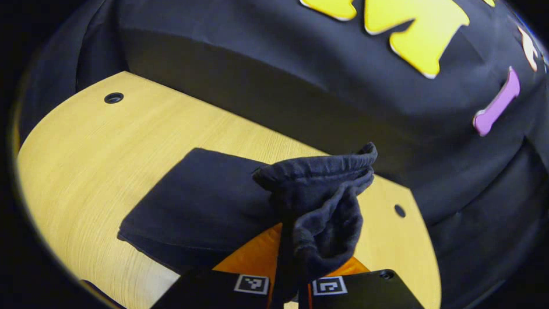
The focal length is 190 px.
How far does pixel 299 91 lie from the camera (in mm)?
367

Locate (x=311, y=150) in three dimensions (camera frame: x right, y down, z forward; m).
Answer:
(0.095, -0.011, 0.472)

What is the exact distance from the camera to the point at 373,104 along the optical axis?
1.138 feet

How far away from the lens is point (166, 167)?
27.8 cm

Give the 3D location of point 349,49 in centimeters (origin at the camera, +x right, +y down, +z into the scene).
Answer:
(13.7, -23.1, 28.6)

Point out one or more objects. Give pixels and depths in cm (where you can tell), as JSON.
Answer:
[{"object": "cuffs", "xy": [326, 195], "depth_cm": 12.2}, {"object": "wooden table", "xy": [81, 160]}]

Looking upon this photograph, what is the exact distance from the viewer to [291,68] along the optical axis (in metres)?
0.336

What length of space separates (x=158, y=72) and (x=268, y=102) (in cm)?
34.5

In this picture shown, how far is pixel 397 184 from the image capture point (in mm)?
524

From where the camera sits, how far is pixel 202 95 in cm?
43.5

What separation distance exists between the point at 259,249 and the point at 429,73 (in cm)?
46.3

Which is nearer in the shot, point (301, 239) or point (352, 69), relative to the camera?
point (301, 239)

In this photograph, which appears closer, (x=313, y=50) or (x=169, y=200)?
(x=169, y=200)

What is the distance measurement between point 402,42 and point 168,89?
588 millimetres

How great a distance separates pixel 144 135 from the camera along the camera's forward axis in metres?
0.304

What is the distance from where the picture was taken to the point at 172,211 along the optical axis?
0.186 m

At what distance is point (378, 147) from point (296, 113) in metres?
0.237
